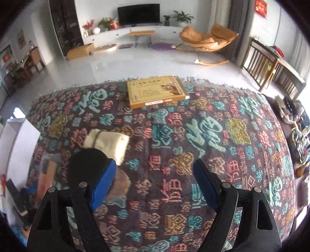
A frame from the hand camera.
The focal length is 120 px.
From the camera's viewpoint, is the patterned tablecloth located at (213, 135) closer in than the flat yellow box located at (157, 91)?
yes
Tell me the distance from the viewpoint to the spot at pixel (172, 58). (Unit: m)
The depth is 1.661 m.
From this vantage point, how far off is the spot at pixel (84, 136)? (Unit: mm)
Its depth is about 308 mm.
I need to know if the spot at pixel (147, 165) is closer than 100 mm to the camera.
no
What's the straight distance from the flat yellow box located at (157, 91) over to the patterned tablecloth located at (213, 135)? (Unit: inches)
They're about 8.6 in apart.
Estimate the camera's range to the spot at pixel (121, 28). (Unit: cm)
182.5 cm, roughly.
